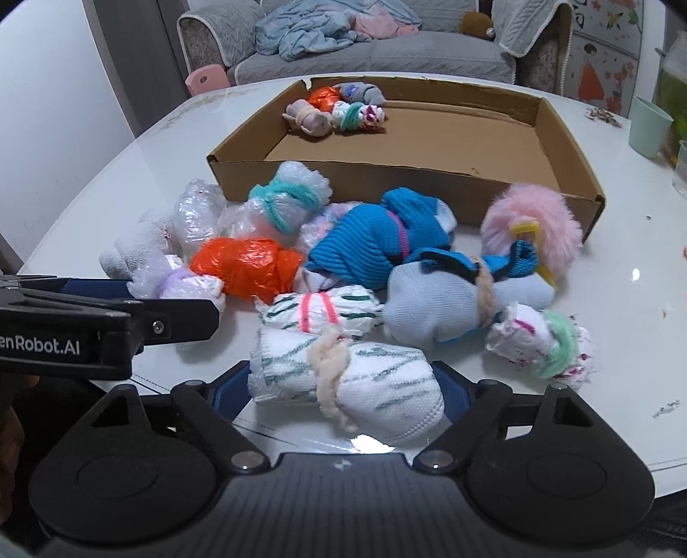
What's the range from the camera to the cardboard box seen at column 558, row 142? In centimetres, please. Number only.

23.5

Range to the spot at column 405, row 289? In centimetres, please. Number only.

15.1

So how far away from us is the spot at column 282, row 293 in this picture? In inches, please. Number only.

7.3

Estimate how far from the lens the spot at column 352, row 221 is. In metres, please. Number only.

0.174

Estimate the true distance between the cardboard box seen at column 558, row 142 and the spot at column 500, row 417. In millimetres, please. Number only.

295

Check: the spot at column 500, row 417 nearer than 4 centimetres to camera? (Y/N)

N

